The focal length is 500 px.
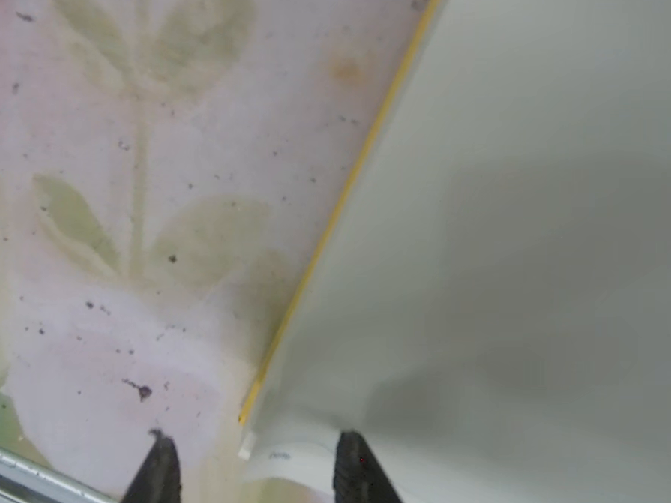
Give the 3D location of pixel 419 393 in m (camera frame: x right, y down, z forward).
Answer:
(0.016, 0.026, 0.110)

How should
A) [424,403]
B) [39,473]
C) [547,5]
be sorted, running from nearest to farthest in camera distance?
1. [547,5]
2. [424,403]
3. [39,473]

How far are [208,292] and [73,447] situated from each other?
0.071 meters

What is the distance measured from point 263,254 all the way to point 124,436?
0.071m

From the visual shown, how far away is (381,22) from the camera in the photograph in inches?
3.22

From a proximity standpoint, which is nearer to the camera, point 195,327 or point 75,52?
point 75,52

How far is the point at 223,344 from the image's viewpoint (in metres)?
0.118

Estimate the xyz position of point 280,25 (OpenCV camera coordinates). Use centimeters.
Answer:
(-1.0, -3.6, 8.3)

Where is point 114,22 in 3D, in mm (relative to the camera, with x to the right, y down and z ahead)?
(-40, -39, 83)

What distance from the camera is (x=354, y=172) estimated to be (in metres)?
0.094

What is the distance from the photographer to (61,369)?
12.7cm

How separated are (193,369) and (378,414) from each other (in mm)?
44

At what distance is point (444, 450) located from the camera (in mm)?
117

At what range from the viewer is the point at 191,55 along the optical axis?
8.6 centimetres

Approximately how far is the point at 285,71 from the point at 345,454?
0.064 metres

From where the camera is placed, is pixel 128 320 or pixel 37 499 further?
pixel 37 499

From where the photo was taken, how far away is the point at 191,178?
0.098 meters

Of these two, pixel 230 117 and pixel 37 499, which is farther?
pixel 37 499

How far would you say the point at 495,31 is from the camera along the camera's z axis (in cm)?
7.7

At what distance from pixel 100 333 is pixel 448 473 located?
8.4 cm

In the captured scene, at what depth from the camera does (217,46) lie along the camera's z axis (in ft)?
0.278

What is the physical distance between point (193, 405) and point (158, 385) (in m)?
0.010

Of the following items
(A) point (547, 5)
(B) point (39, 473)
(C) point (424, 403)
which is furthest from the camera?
(B) point (39, 473)
